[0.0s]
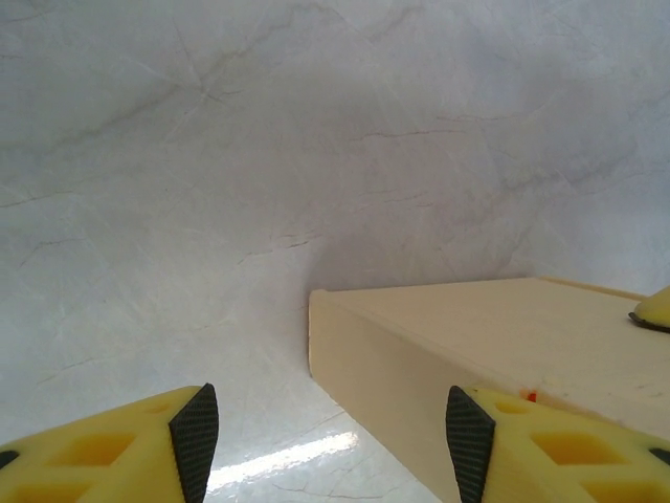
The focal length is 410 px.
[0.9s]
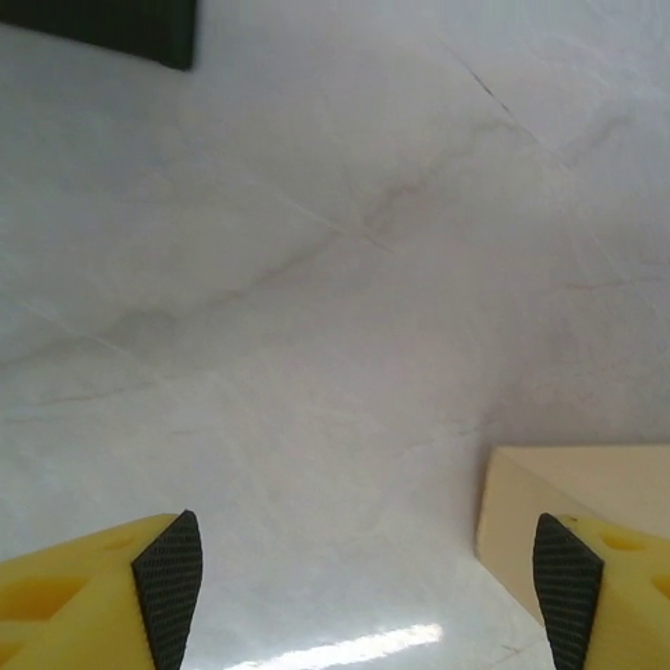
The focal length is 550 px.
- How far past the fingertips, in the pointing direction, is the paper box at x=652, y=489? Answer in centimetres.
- 5.9cm.
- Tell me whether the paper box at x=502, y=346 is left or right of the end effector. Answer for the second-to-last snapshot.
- Right.
